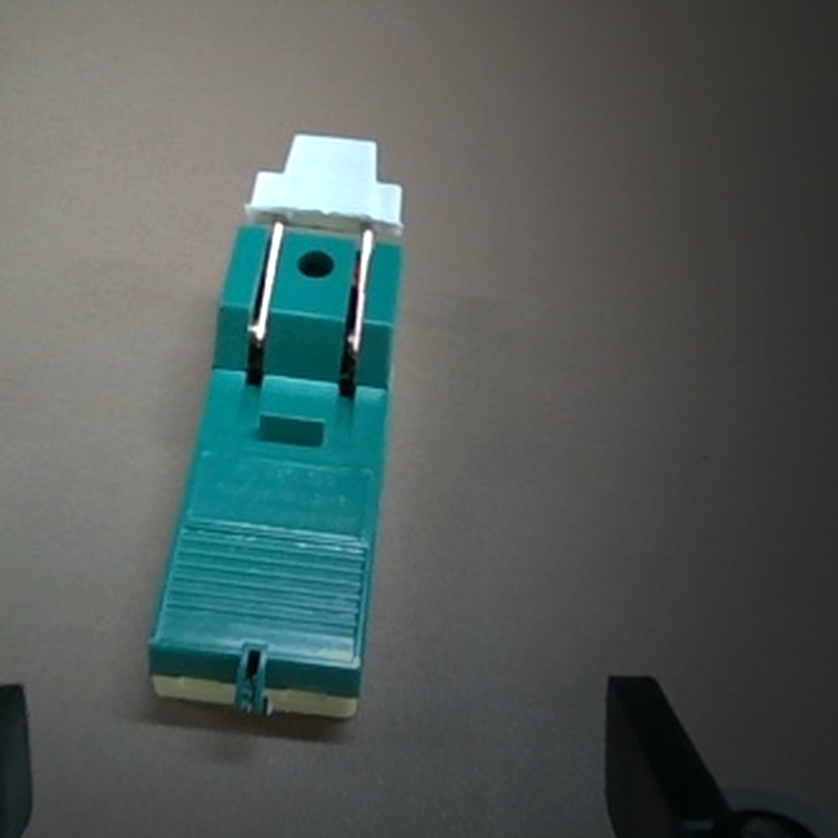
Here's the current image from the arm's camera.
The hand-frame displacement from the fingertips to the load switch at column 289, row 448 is 1.1 cm left, 3.1 cm up and 5.8 cm forward.
